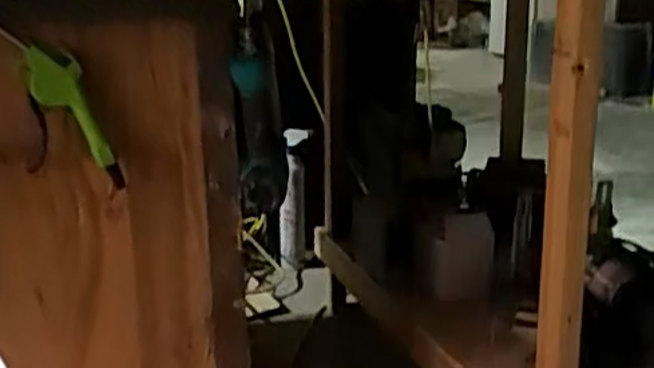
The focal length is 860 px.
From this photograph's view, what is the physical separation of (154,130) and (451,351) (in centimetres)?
63.8

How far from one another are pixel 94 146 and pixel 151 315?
250 mm

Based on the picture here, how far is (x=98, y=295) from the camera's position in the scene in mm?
1058

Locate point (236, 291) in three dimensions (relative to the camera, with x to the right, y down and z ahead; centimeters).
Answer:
(-11.3, 13.3, 107.6)

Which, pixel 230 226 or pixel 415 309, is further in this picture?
pixel 415 309

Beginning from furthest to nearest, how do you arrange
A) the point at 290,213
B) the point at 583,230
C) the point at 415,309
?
the point at 290,213 → the point at 415,309 → the point at 583,230

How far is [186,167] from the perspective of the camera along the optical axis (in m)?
1.030

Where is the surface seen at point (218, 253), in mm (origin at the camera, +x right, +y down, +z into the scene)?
(-133, 86, 1065)

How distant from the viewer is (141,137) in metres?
1.013

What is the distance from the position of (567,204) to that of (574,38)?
0.200 meters

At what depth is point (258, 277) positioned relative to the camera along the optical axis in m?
2.204

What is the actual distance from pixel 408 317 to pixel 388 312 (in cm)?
6.3

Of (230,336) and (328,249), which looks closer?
(230,336)

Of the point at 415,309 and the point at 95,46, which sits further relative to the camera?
the point at 415,309

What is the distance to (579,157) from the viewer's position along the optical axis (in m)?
0.986

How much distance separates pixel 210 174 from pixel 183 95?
0.101 m

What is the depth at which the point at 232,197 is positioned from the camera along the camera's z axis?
1.018 metres

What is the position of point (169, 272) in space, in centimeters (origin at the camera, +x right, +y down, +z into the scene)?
(-19.5, 10.9, 106.9)

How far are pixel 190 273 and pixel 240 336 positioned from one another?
10.2 centimetres

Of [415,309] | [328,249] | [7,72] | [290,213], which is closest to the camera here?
[7,72]

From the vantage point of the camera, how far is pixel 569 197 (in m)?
1.050

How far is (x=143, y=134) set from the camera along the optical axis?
1.012 m

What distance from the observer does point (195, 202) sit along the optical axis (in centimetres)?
104.1
